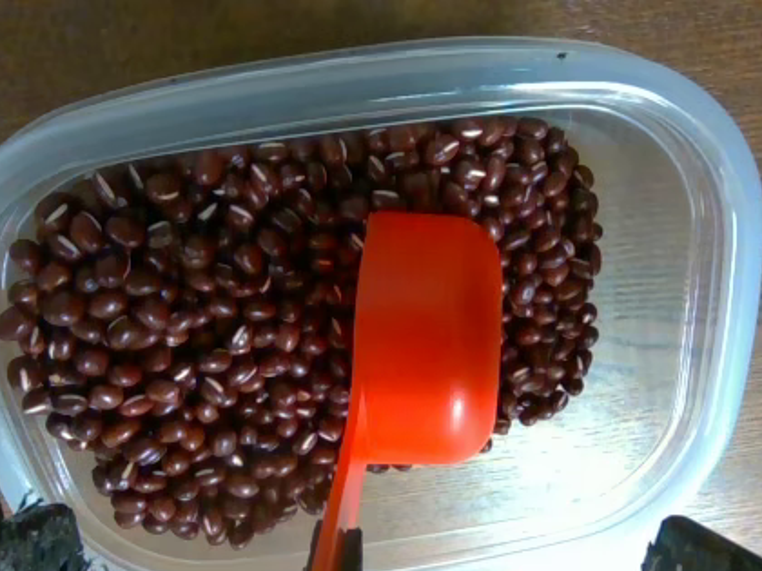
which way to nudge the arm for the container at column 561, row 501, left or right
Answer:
right
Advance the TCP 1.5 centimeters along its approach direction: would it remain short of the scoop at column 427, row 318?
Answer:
yes
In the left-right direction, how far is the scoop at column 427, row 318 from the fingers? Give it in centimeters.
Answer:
right: 1.1 centimeters
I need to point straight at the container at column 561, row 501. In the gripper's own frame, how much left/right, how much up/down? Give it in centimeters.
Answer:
right: 7.4 centimeters; down: 8.8 centimeters
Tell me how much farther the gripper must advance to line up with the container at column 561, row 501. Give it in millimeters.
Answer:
roughly 110 millimeters
